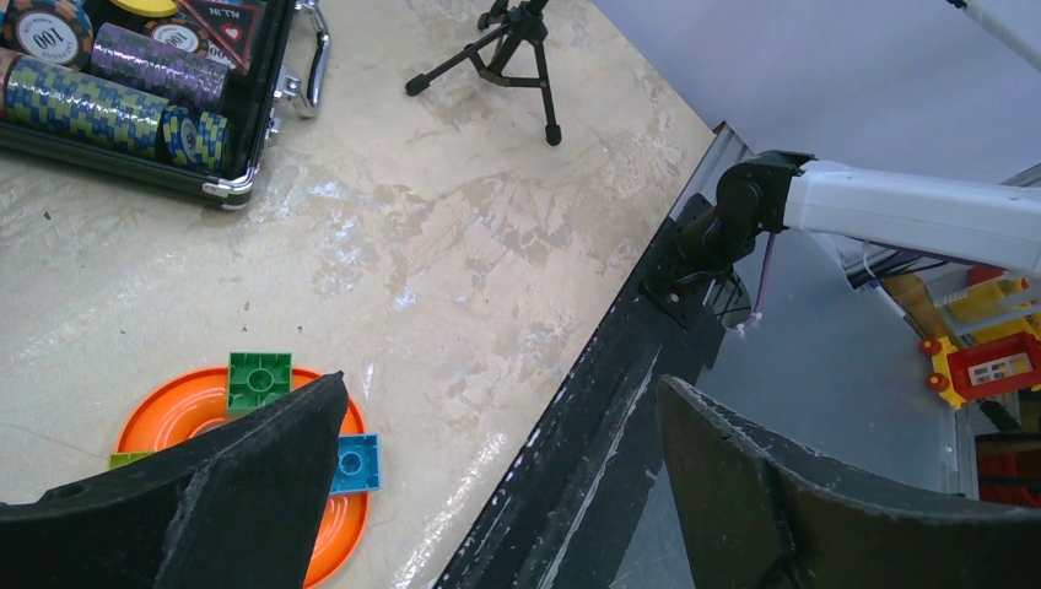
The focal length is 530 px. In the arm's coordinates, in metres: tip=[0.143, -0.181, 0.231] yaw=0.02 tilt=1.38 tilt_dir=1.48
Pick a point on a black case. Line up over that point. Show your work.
Black case: pixel (269, 85)
Going straight down, the gripper lands at: (329, 495)
Offset right in the image: about -0.096 m
Offset up in the image: about 0.255 m
Image right, in the arm's axes = (cos(yaw), sin(yaw)) = (cos(0.02), sin(0.02)) = (1.000, 0.020)
Image up, in the arm's axes = (-sin(yaw), cos(yaw)) = (-0.020, 1.000)
Move = offset right * image right + offset up * image up = -0.096 * (1.000, 0.020) + 0.255 * (-0.020, 1.000) = (-0.101, 0.253) m
Target = tip + move = (0.143, -0.181) + (-0.101, 0.253) = (0.042, 0.072) m
Distance to move = sqrt((-0.101)^2 + 0.253^2) = 0.272 m
Lined up before moving (within 0.02 m)? 0.272 >= 0.02, so no
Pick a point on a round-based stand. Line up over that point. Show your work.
Round-based stand: pixel (178, 414)
Going straight down, the gripper lands at: (329, 495)
Offset right in the image: about -0.088 m
Offset up in the image: about 0.034 m
Image right, in the arm's axes = (cos(yaw), sin(yaw)) = (cos(0.02), sin(0.02)) = (1.000, 0.020)
Image up, in the arm's axes = (-sin(yaw), cos(yaw)) = (-0.020, 1.000)
Move = offset right * image right + offset up * image up = -0.088 * (1.000, 0.020) + 0.034 * (-0.020, 1.000) = (-0.089, 0.032) m
Target = tip + move = (0.143, -0.181) + (-0.089, 0.032) = (0.054, -0.149) m
Distance to move = sqrt((-0.089)^2 + 0.032^2) = 0.095 m
Lined up before moving (within 0.02 m)? 0.095 >= 0.02, so no
